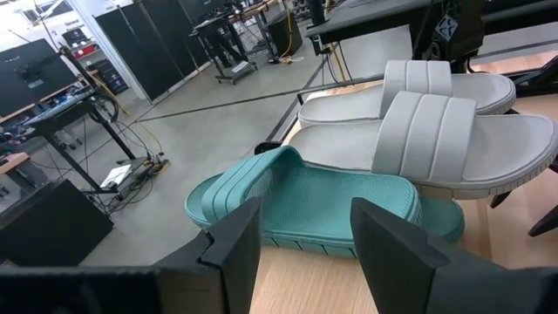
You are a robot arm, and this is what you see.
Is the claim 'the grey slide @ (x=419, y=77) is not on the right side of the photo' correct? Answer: no
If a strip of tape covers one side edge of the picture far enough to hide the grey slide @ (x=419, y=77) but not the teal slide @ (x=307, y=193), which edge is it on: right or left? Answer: right
